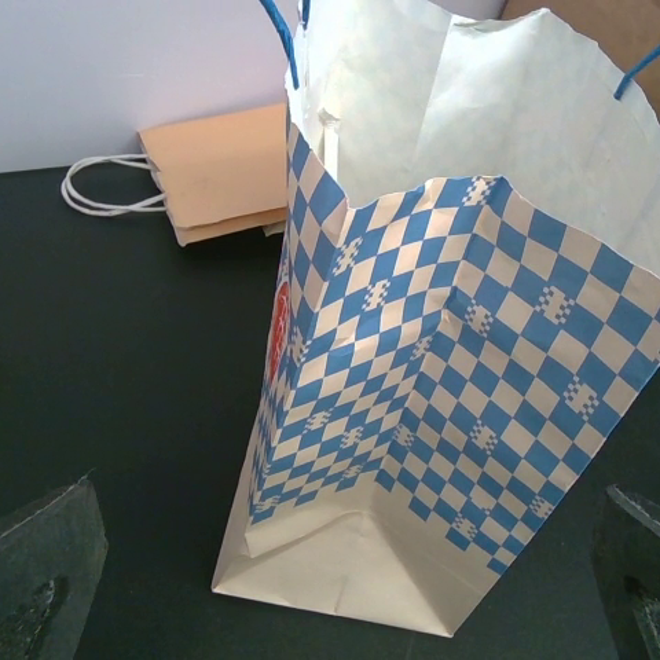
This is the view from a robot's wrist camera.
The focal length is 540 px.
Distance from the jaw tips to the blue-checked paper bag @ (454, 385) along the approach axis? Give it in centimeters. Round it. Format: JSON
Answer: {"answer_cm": 12}
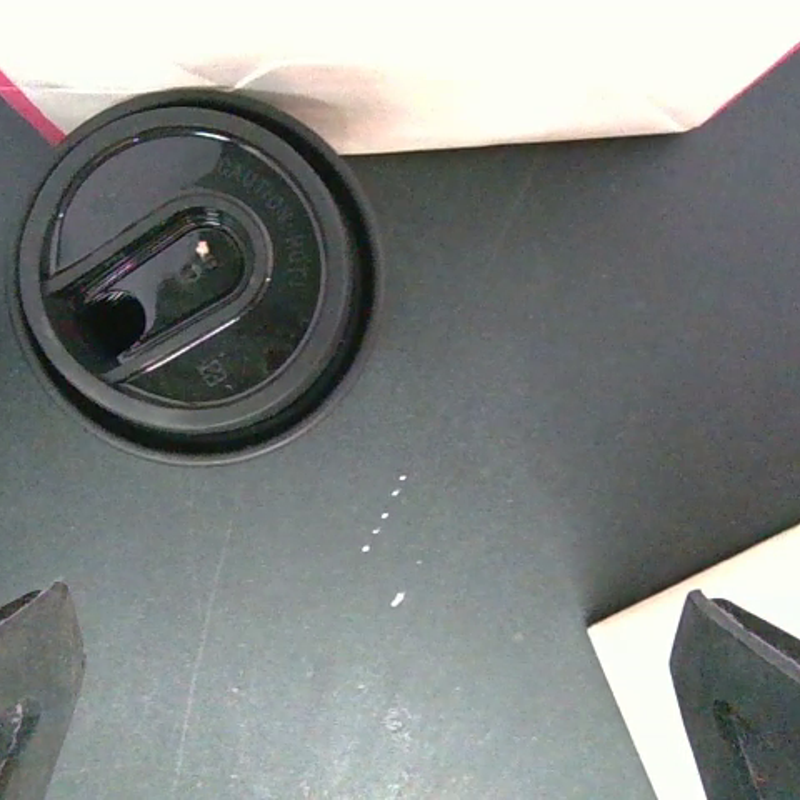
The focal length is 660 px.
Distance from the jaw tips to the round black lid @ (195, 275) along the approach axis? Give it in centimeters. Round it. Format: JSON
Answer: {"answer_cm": 7}
